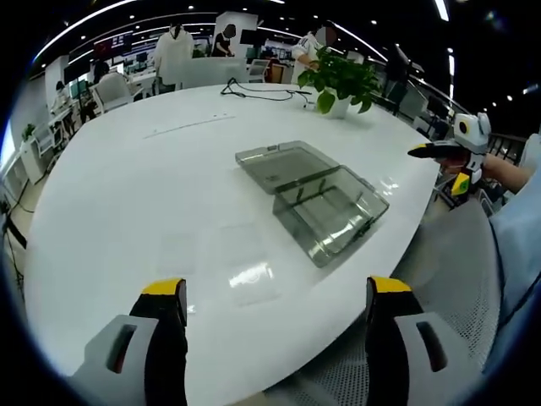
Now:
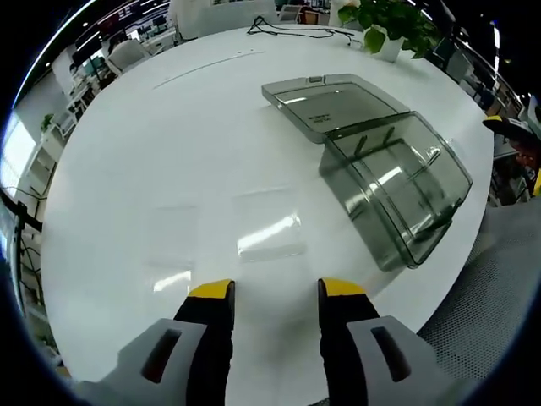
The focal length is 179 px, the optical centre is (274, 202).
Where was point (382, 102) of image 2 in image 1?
[320, 161]
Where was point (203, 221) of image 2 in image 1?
[198, 243]
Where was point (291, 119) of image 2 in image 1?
[253, 179]
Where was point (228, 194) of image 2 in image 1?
[215, 227]
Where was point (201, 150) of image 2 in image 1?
[193, 197]
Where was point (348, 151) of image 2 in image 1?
[291, 199]
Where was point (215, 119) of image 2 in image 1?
[201, 175]
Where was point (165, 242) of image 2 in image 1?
[170, 257]
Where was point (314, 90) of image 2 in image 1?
[271, 155]
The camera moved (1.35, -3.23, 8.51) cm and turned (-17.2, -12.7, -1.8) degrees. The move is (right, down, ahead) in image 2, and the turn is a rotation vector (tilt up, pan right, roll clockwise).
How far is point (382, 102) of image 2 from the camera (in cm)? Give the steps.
In image 1: (320, 161)
Lens distortion: too large to triangulate
Depth by eye ≈ 18.2 cm
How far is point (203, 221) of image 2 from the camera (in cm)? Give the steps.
In image 1: (198, 243)
Lens distortion: too large to triangulate
Depth by eye ≈ 14.3 cm
